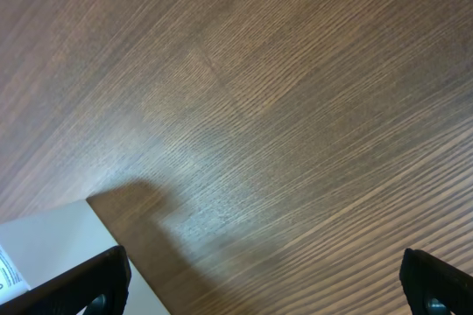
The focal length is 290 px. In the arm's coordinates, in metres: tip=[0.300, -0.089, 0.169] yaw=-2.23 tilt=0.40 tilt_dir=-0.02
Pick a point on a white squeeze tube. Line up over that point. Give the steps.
White squeeze tube: pixel (10, 285)
Going straight down, the gripper lands at: (319, 173)
Offset right in the image ≈ -0.270 m
Offset up in the image ≈ -0.103 m
Image right, in the arm's axes = (cos(yaw), sin(yaw)) = (cos(-2.23), sin(-2.23)) = (-0.612, -0.790)
Image up, in the arm's axes = (-sin(yaw), cos(yaw)) = (0.790, -0.612)
Move = offset right * image right + offset up * image up = -0.270 * (-0.612, -0.790) + (-0.103) * (0.790, -0.612) = (0.084, 0.276) m
Target = tip + move = (0.300, -0.089) + (0.084, 0.276) = (0.384, 0.187) m
Distance to move = sqrt(0.084^2 + 0.276^2) = 0.288 m
Lined up already (within 0.02 m)? 0.288 >= 0.02, so no
